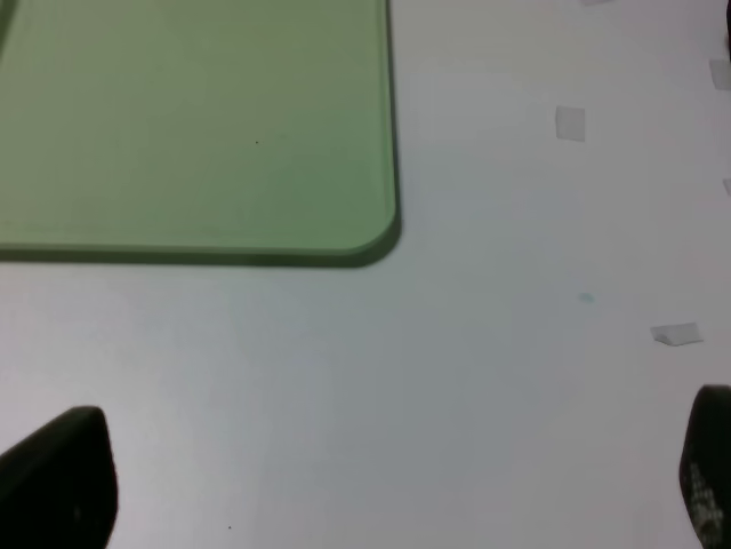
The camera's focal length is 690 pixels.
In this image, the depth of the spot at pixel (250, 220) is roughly 0.416 m.
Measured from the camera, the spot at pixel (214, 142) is 0.444 m away.
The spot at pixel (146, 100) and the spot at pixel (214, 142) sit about 0.057 m from each other.
